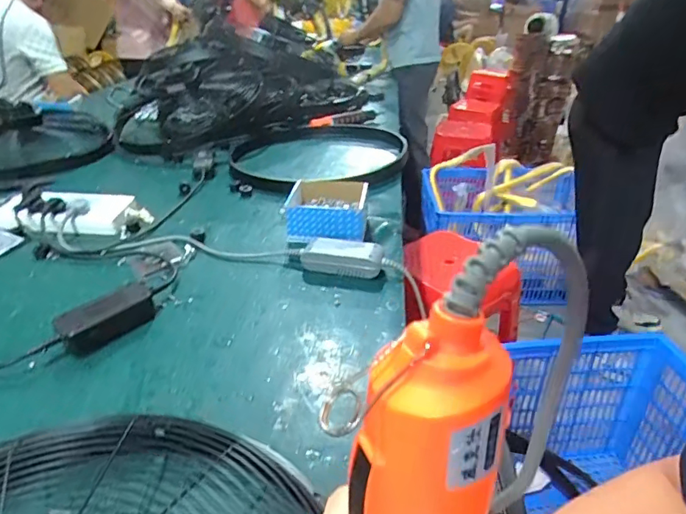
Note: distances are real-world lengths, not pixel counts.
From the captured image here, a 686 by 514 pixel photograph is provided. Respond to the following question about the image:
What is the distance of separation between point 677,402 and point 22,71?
2.212 metres

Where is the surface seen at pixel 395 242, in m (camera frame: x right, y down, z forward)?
(0.088, -0.024, 0.791)

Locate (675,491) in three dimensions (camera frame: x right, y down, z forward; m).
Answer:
(0.230, 0.162, 0.329)

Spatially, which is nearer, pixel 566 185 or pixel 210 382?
pixel 210 382

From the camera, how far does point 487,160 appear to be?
1.929m

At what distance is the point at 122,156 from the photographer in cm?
122.7

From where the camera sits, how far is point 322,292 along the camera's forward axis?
2.275 feet

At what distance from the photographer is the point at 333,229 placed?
79.1 centimetres

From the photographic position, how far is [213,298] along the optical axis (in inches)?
27.15

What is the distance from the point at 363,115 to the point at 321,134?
0.160m

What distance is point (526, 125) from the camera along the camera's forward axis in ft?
7.990

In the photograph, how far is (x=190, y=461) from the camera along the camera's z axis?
0.438m

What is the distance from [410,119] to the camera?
81.63 inches

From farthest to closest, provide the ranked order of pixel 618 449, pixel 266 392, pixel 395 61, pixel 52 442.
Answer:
pixel 395 61, pixel 618 449, pixel 266 392, pixel 52 442

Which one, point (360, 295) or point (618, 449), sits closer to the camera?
point (360, 295)

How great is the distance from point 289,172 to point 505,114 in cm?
198.4

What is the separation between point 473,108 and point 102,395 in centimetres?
240.3

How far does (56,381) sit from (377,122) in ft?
3.592

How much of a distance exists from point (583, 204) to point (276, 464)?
110.5 cm

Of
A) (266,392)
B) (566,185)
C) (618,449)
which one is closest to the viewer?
(266,392)

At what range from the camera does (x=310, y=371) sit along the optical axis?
1.864 feet

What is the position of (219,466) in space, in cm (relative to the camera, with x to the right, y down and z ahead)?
(-11.3, 19.2, 43.5)

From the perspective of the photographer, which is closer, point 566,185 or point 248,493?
point 248,493
